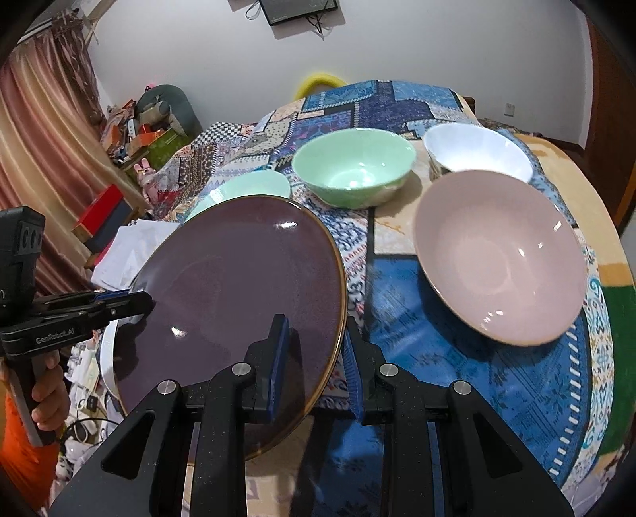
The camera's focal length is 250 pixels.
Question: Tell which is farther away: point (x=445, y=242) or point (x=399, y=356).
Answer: point (x=445, y=242)

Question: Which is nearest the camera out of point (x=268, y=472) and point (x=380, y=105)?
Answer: point (x=268, y=472)

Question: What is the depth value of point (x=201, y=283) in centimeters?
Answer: 17.4 cm

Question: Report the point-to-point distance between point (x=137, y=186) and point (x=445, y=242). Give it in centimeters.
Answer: 188.5 cm

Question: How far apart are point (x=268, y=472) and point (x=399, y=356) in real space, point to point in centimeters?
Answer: 12.8 cm

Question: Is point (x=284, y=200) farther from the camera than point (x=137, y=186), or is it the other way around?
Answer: point (x=137, y=186)

